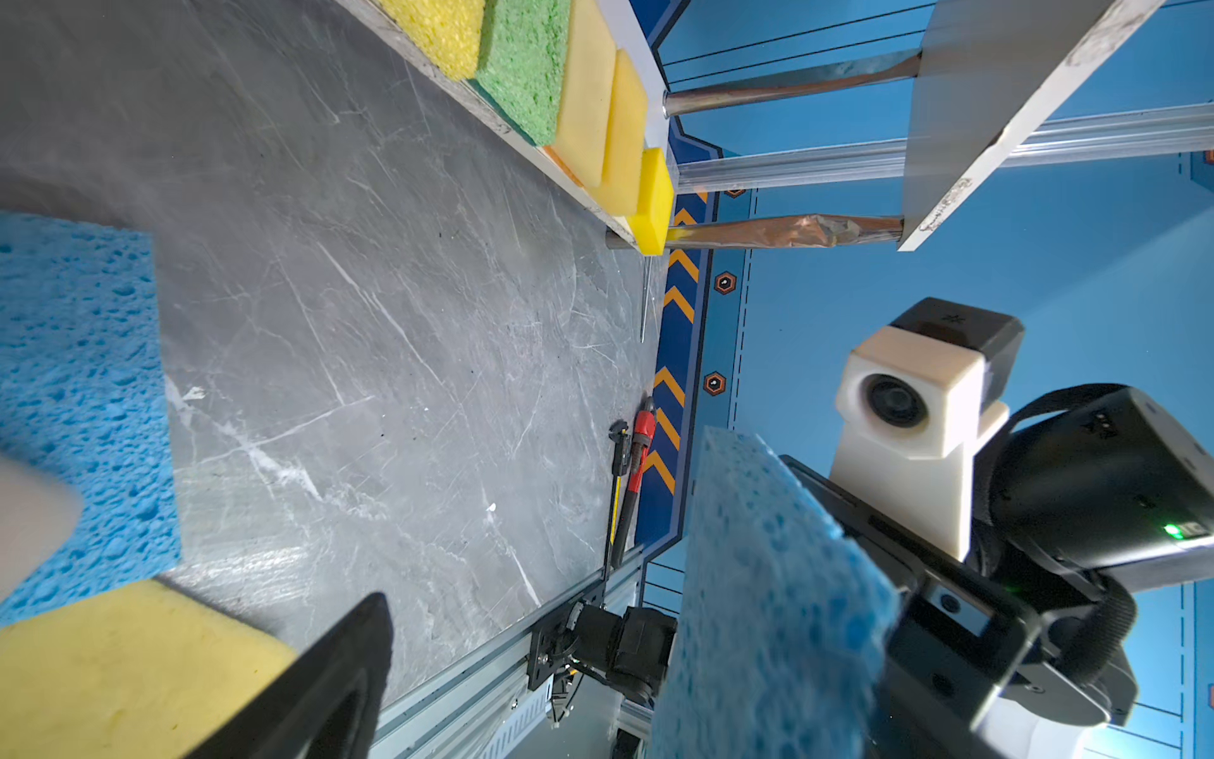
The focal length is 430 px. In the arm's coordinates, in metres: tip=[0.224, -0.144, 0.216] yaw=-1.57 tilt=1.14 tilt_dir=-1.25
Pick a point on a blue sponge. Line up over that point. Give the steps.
Blue sponge: pixel (103, 317)
Where the gripper would land: (186, 477)
Gap right in the image ≈ -0.011 m
Gap up in the image ≈ 0.058 m
Image right, in the arm's axes = (cos(yaw), sin(yaw)) = (cos(-1.57), sin(-1.57)) = (0.001, -1.000)
Image up, in the arm's axes = (-sin(yaw), cos(yaw)) = (1.000, 0.001)
Move = gap right * image right + gap up * image up = -0.011 * (0.001, -1.000) + 0.058 * (1.000, 0.001) = (0.058, 0.011) m
Target = tip + move = (0.224, -0.144) + (0.058, 0.011) = (0.282, -0.133) m
Distance to move = sqrt(0.058^2 + 0.011^2) = 0.059 m
Lined up already (within 0.02 m)? 0.059 >= 0.02, so no
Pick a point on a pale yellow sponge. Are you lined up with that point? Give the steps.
Pale yellow sponge: pixel (128, 673)
Where the gripper would land: (186, 477)
Gap right in the image ≈ -0.021 m
Gap up in the image ≈ -0.071 m
Image right, in the arm's axes = (cos(yaw), sin(yaw)) = (cos(-1.57), sin(-1.57)) = (0.001, -1.000)
Image up, in the arm's axes = (-sin(yaw), cos(yaw)) = (1.000, 0.001)
Move = gap right * image right + gap up * image up = -0.021 * (0.001, -1.000) + (-0.071) * (1.000, 0.001) = (-0.071, 0.021) m
Target = tip + move = (0.224, -0.144) + (-0.071, 0.021) = (0.153, -0.123) m
Distance to move = sqrt((-0.071)^2 + 0.021^2) = 0.074 m
Lined up (within 0.02 m)? 0.074 >= 0.02, so no
